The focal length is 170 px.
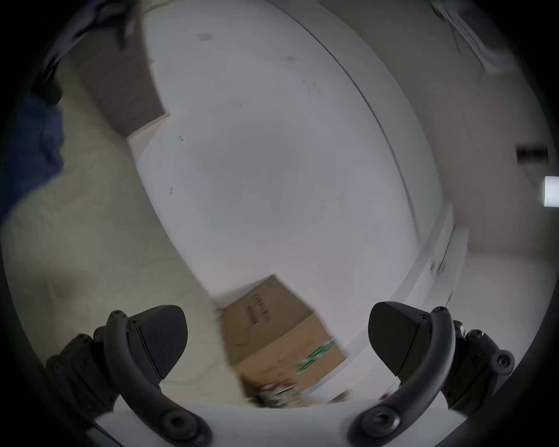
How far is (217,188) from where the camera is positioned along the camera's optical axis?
110.0 cm

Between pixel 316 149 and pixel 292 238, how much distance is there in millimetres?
829

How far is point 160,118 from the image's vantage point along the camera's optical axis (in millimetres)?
879

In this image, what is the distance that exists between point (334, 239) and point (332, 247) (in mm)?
82

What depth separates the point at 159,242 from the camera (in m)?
0.756

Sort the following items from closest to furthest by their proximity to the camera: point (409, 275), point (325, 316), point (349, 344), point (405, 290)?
point (325, 316) < point (349, 344) < point (405, 290) < point (409, 275)

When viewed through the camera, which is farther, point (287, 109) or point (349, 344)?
point (349, 344)

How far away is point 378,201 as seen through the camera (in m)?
1.680

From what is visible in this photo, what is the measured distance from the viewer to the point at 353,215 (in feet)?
5.018

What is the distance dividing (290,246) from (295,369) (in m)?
0.877

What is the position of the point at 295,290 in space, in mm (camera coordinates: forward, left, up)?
(1325, -130, -563)

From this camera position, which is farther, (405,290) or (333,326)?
(405,290)

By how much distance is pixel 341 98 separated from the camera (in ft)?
4.986

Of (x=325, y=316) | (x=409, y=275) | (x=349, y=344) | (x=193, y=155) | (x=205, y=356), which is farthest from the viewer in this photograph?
(x=409, y=275)

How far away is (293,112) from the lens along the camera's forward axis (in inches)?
51.02

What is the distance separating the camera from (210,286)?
3.569 feet

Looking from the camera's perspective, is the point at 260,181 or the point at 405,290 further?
the point at 405,290

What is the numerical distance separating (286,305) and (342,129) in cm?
172.0

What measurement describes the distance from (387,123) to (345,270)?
214.3 cm

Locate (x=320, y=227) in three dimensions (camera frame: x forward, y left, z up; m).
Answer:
(1.394, -0.347, -0.032)

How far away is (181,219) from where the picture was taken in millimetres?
1013

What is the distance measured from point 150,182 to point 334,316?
6.627ft

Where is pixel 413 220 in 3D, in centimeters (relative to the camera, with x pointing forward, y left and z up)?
(203.7, -208.4, 5.6)
